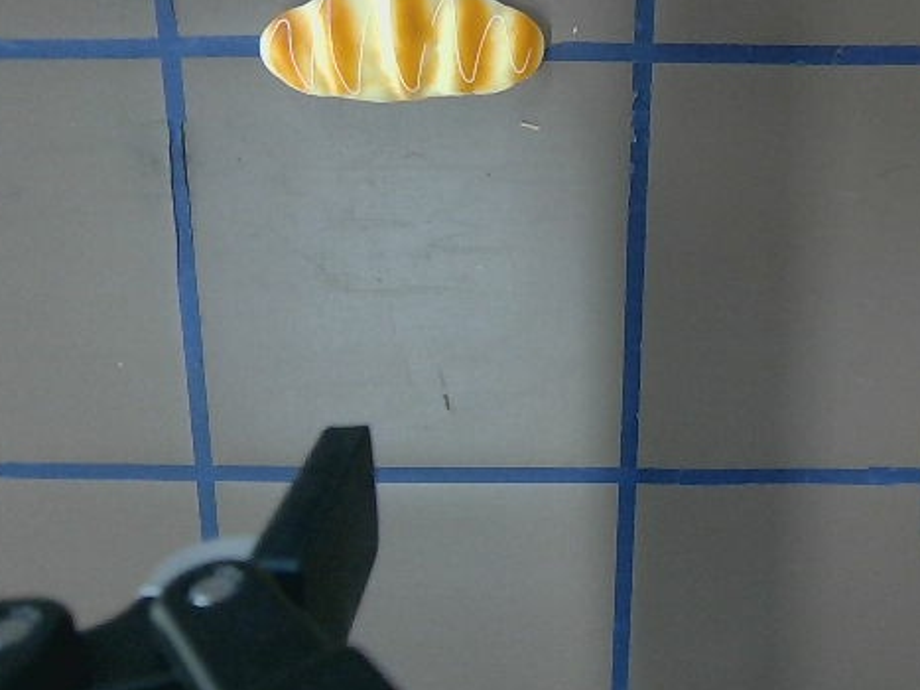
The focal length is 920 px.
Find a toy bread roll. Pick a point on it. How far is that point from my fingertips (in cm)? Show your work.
Where the fingertips would meet: pixel (651, 441), depth ≈ 15.9 cm
Toy bread roll: pixel (404, 38), depth ≈ 43.1 cm
Forward = object depth - fingertip depth = 43.1 - 15.9 = 27.2 cm
Right of the fingertips ≈ -9.6 cm
Down from the fingertips ≈ -12.3 cm
Straight-line distance = sqrt(forward^2 + right^2 + down^2) = sqrt(27.2^2 + (-9.6)^2 + (-12.3)^2) = 31.4 cm
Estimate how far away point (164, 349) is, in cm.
50.4
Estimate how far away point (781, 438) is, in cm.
52.2
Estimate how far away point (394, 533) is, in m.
0.533
